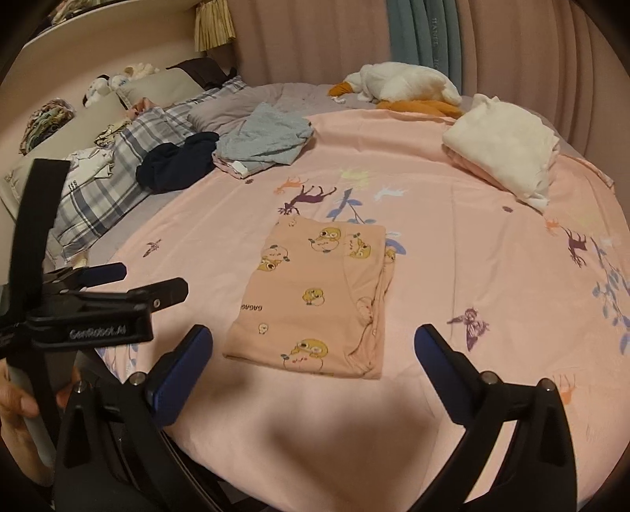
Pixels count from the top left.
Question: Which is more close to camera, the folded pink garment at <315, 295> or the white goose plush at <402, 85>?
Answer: The folded pink garment.

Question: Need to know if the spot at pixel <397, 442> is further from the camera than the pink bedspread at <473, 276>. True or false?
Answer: False.

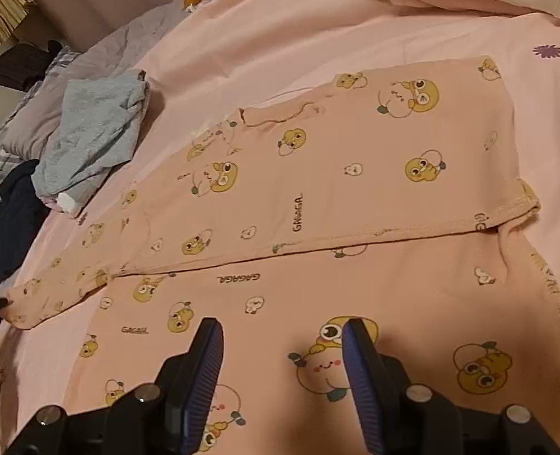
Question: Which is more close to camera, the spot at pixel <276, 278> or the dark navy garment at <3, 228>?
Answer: The spot at pixel <276, 278>.

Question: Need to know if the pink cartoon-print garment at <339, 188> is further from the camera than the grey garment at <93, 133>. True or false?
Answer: False.

